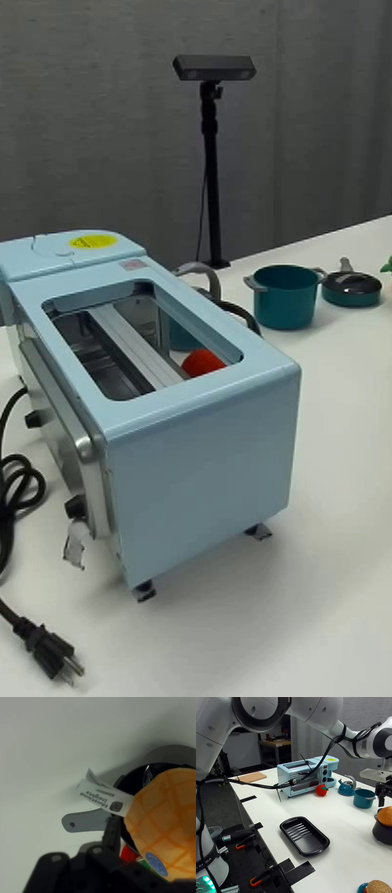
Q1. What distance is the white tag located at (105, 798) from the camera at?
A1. 17.8 centimetres.

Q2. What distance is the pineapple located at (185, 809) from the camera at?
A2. 14.6 centimetres.

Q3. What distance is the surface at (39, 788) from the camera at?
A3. 36.1 centimetres.

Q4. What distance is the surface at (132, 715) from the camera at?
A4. 27.7 centimetres.

